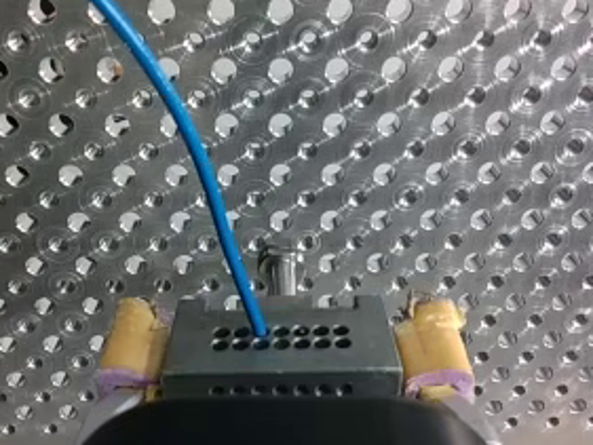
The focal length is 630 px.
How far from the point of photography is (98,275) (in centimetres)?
26.3

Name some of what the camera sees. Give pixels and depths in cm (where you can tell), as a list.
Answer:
- blue cable (199, 152)
- connector (277, 365): 10.7 cm
- metal pin (283, 273): 25.6 cm

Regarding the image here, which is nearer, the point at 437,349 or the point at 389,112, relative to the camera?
the point at 437,349

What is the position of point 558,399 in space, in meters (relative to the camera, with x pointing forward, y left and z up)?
(0.306, -0.124, -0.084)

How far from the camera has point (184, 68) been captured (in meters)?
0.225

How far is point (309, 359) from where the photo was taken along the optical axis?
0.107m

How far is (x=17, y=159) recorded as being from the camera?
238mm

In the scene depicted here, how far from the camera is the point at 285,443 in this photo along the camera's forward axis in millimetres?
83

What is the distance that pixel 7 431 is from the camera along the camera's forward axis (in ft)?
0.995

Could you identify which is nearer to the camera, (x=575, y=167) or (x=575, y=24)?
(x=575, y=24)

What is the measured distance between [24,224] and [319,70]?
13.2 centimetres

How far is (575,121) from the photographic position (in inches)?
9.53

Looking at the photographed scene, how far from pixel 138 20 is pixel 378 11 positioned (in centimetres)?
8.3

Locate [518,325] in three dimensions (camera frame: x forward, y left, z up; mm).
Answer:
(285, -98, -46)

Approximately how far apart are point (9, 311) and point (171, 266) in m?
0.074

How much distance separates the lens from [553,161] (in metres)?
0.249

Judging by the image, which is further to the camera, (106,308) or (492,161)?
(106,308)

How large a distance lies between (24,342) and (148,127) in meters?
0.118
